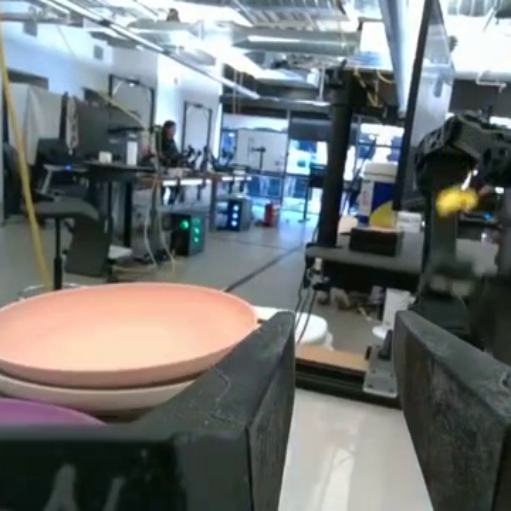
pre-approach fingertip alignment for the beige plate at (61, 396)	left by 0.148 metres, down by 0.107 metres
fingertips to the beige plate at (61, 396) along approach axis	0.120 metres
